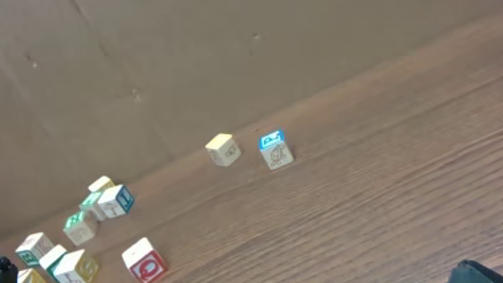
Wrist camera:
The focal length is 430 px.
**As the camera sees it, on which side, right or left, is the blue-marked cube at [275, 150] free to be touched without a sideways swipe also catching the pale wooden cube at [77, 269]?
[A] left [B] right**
[B]

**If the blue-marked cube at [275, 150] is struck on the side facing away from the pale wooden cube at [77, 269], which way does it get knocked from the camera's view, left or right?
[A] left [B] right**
[A]

